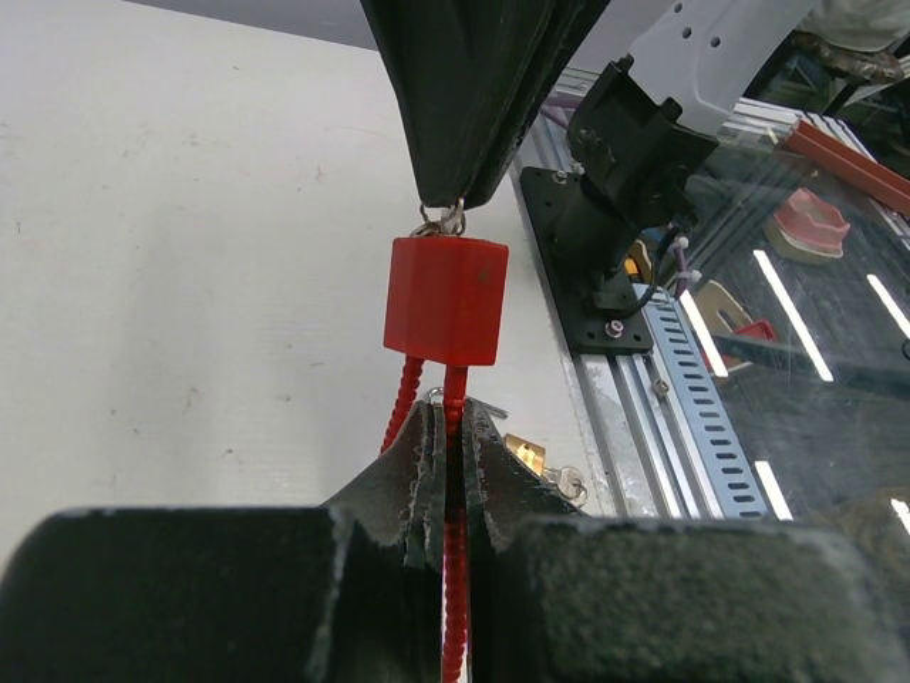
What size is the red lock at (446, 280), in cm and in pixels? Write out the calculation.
Actual span ≈ 3.0 cm
Opposite edges: (438, 362), (451, 236)
Apparent span = √((451 − 438)² + (362 − 236)²) = 127 px
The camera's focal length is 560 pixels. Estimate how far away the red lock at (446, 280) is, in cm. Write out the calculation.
Distance from the camera = focal length × actual span / apparent span = 560 × 3.0 / 127 = 13.2 cm
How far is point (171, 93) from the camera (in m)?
0.440
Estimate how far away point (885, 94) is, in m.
1.913
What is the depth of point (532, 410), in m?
0.363
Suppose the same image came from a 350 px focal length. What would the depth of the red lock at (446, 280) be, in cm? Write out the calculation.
Distance from the camera = focal length × actual span / apparent span = 350 × 3.0 / 127 = 8.3 cm
